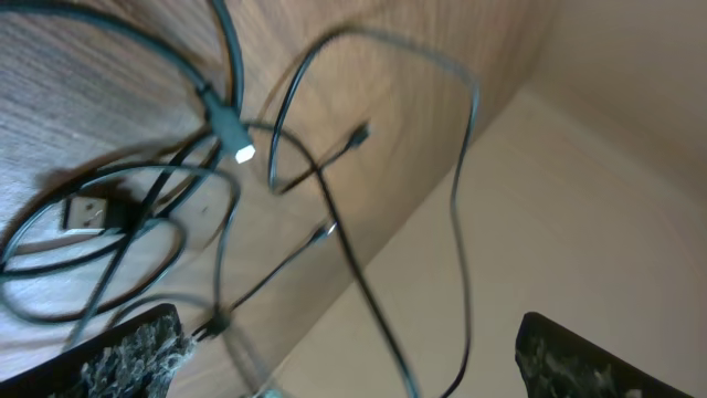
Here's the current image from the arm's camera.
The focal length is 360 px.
As far as I can tell, the surface at [54, 210] is 124 mm from the camera.
The picture puts the surface at [148, 176] at a depth of 146 mm.
The surface at [400, 77] is at a depth of 260 mm.
In this image, the depth of the surface at [46, 137] is roughly 106 mm.
Measured point to point, the surface at [178, 118] and the surface at [222, 174] are 46 mm apart.
Between the surface at [681, 268] and the surface at [222, 174], the nearer to the camera turns out to be the surface at [222, 174].
The distance from the surface at [681, 268] to the surface at [148, 176] is 813 mm.
The estimated distance from the surface at [54, 210] to the surface at [46, 137] is 31 mm.
